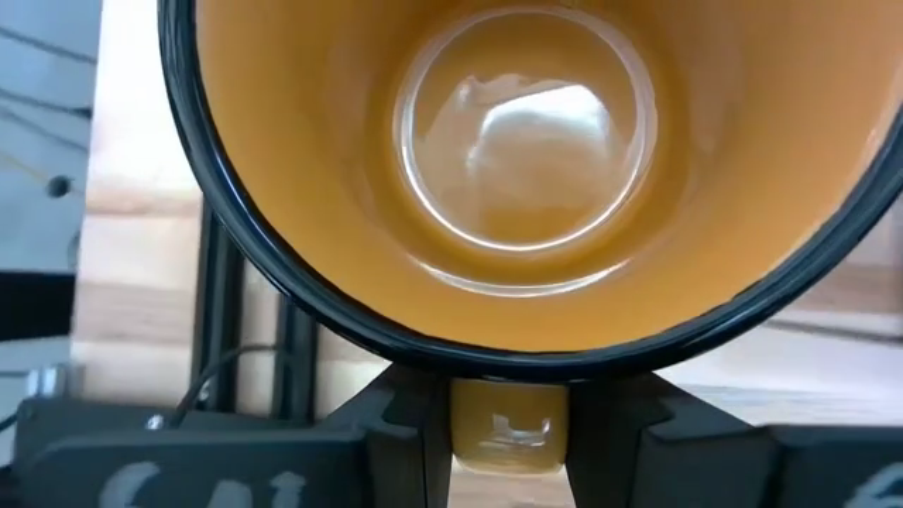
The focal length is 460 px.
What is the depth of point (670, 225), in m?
0.110
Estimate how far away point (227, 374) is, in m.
0.283
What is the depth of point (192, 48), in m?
0.073
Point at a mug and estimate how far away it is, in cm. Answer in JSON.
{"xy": [543, 184], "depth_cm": 14.4}
